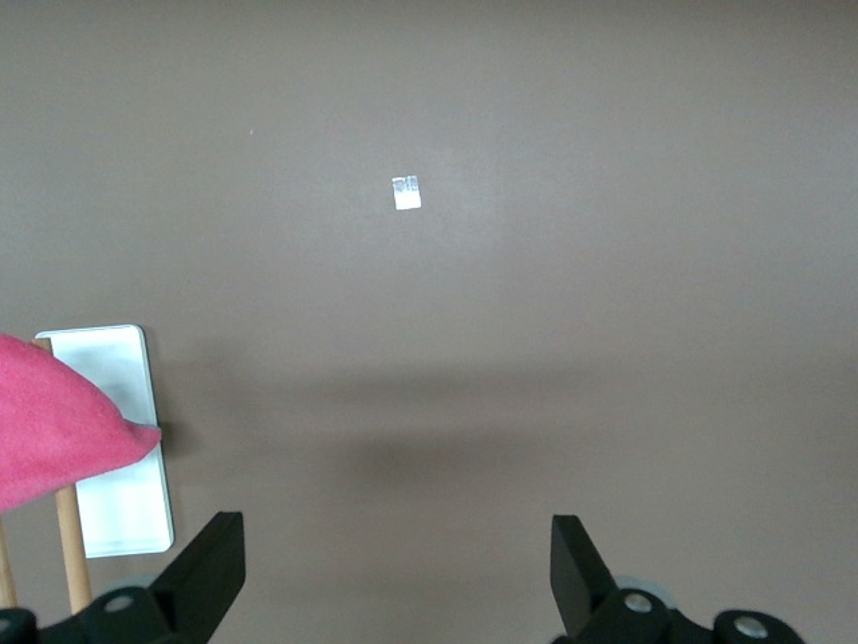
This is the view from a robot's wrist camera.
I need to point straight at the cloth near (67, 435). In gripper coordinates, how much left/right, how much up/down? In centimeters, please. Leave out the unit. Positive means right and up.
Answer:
[-28.6, -4.7]
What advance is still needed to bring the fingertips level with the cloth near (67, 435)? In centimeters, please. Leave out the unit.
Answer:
24.8
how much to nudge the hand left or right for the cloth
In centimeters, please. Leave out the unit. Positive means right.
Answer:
-28.6
